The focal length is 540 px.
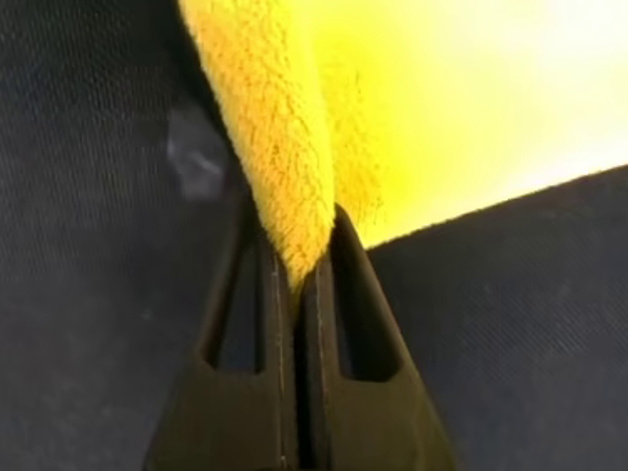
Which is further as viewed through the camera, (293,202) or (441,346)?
(441,346)

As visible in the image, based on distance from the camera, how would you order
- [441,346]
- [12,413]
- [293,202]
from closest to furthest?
1. [293,202]
2. [12,413]
3. [441,346]

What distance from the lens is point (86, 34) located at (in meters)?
0.123

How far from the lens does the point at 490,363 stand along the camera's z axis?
0.206 metres

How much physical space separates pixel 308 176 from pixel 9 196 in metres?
0.075

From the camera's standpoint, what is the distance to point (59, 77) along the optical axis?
0.123 m

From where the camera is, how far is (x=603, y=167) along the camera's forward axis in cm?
19.4

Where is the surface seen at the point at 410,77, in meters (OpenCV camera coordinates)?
(0.026, -0.043, 0.156)

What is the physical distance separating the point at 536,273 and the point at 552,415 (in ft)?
0.222

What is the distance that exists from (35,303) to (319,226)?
81 millimetres

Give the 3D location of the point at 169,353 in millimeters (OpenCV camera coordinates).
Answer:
(-44, 35, 157)

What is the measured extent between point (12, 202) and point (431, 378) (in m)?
0.150

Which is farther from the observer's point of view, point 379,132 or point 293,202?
point 379,132

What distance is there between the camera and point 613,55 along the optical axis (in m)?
0.179

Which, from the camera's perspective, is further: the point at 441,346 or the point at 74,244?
the point at 441,346

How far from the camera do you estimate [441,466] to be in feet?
0.275

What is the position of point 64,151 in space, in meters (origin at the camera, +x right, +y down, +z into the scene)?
(-0.062, -0.021, 0.128)

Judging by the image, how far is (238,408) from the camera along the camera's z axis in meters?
0.084

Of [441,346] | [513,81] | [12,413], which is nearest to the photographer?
[12,413]

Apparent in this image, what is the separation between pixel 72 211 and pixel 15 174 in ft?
0.054

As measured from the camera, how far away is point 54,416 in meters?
0.149

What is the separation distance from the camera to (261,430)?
0.269 ft

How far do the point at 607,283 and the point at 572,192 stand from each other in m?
0.044
